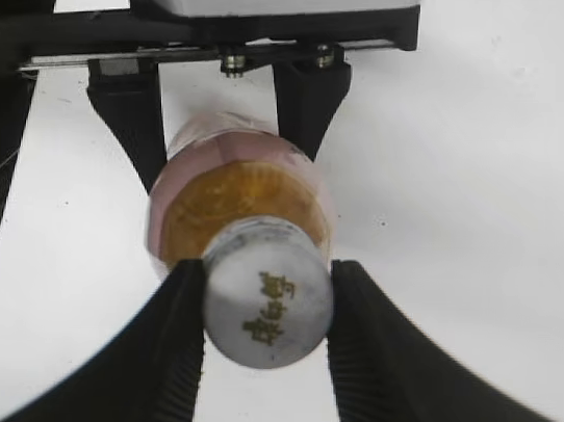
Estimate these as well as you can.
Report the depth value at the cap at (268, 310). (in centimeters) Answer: Approximately 10.6 cm.
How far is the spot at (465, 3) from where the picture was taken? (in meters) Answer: Roughly 0.323 m.
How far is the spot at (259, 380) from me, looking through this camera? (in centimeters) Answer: Around 34.9 cm.
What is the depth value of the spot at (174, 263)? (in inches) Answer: That's 5.7 in.
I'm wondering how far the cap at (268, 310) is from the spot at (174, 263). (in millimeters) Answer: About 48 mm apart.
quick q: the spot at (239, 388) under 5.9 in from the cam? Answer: No
